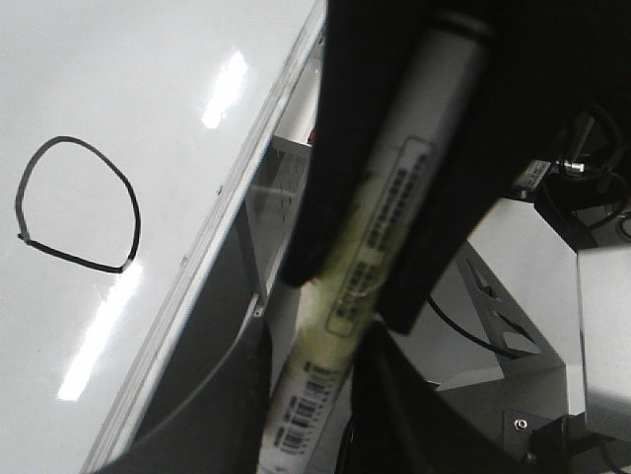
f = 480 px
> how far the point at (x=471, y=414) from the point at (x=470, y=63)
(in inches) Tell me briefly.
The point at (x=470, y=63) lies at a distance from the point at (x=471, y=414) of about 24 in.
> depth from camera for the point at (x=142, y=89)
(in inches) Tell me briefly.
Seen from the camera, the point at (x=142, y=89) lies at a depth of 14 in.
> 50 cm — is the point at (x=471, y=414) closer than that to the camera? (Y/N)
N.
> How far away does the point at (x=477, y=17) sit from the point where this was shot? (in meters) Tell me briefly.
In camera coordinates, the point at (x=477, y=17) has a depth of 0.08 m.
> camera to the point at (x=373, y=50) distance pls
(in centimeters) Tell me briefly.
The camera is separated from the point at (x=373, y=50) by 8 cm.
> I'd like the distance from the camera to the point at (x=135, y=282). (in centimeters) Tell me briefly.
The point at (x=135, y=282) is at a depth of 32 cm.
